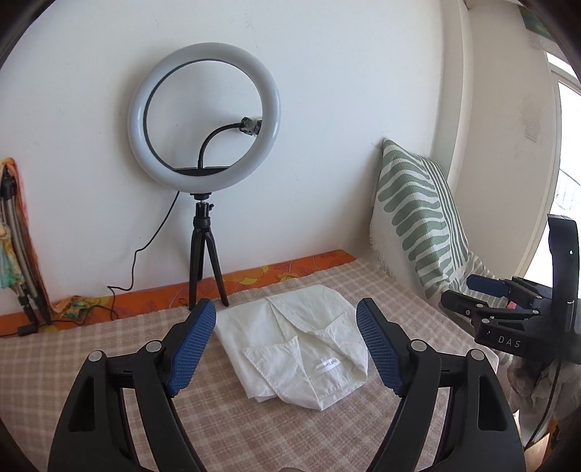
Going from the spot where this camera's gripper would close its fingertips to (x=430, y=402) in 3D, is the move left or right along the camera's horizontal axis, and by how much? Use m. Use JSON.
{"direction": "right", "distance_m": 0.047}

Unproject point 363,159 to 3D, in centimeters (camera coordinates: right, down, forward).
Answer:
(24.2, -25.0, 63.6)

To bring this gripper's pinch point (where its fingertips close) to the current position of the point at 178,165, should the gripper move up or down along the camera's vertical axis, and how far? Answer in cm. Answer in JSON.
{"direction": "up", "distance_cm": 17.0}

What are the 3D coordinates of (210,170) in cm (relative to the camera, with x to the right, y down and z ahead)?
(-12.4, -11.4, 33.7)

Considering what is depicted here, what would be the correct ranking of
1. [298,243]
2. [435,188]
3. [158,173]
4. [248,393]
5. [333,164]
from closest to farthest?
[248,393], [158,173], [333,164], [298,243], [435,188]

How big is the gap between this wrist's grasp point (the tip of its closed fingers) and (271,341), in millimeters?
237

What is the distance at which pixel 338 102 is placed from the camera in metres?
0.487

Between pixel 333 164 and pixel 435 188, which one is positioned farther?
pixel 435 188

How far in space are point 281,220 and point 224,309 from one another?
10.62 inches

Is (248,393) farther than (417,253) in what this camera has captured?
No

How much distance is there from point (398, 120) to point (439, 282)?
57.3cm

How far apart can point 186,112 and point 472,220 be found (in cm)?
150.1

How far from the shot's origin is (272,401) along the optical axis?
0.261m

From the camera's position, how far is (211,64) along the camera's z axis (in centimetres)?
29.2

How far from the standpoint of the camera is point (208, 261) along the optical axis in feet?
1.616

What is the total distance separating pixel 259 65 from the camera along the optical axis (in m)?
0.251

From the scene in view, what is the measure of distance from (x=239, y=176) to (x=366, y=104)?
1.565ft

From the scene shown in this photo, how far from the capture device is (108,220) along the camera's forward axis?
0.316 meters

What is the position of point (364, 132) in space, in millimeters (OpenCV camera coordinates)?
(236, -323, 586)

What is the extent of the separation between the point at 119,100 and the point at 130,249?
0.935 ft

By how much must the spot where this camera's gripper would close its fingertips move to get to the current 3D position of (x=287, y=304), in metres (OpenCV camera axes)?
(0.002, 0.087, 0.283)

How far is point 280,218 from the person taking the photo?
0.558 m

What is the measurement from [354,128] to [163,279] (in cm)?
63.3

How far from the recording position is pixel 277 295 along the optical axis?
1.438 feet

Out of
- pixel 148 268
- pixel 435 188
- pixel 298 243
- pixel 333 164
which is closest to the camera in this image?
pixel 148 268

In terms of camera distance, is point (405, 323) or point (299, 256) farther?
point (299, 256)

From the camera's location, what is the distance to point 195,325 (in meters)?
0.087
